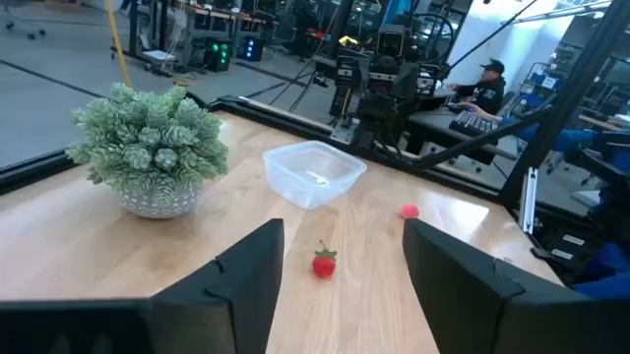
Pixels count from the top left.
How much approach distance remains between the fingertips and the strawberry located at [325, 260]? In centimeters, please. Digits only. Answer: 22.0
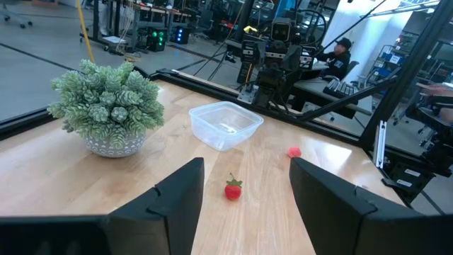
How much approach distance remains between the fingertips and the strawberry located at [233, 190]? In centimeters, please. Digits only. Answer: 21.2
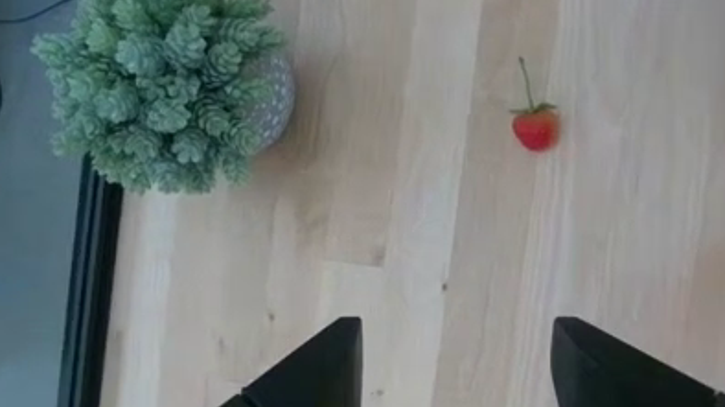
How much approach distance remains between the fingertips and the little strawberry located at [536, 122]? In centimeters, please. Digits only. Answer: 25.7
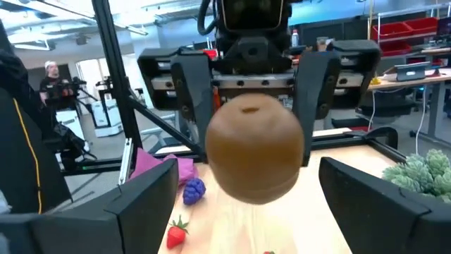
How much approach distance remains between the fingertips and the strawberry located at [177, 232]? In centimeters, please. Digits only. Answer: 20.6
